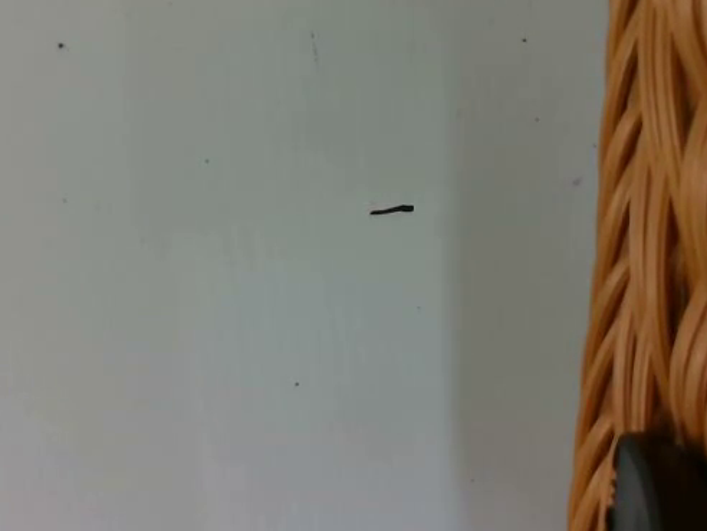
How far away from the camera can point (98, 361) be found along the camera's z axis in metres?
0.22

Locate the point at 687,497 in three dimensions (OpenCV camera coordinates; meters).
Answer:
(0.044, 0.031, 0.118)

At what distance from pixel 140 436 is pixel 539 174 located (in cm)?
13.5

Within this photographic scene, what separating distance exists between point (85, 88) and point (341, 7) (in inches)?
2.62

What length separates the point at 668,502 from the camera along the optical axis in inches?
4.61

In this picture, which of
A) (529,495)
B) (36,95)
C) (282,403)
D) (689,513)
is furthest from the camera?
(529,495)

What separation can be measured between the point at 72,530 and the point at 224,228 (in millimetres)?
85

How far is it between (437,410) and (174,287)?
9.0 cm

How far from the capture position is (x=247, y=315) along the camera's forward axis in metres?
0.24

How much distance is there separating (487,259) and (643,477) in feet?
0.47

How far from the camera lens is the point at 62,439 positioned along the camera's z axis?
0.725ft

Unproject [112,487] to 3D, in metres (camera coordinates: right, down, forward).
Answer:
(-0.062, 0.057, 0.229)

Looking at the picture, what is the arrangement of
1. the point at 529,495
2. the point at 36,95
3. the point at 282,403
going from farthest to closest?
the point at 529,495 > the point at 282,403 > the point at 36,95

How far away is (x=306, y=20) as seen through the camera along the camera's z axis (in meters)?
0.22

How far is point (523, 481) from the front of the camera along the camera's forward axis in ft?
0.94

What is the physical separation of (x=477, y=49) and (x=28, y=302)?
0.443ft

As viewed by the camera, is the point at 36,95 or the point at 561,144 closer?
the point at 36,95

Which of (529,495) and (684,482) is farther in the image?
(529,495)

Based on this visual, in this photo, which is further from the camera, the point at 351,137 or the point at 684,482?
the point at 351,137

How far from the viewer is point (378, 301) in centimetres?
24.8

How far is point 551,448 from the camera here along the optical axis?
0.29 meters

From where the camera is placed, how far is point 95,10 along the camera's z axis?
0.21 m

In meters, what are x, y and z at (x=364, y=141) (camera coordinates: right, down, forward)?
(0.003, -0.033, 0.236)
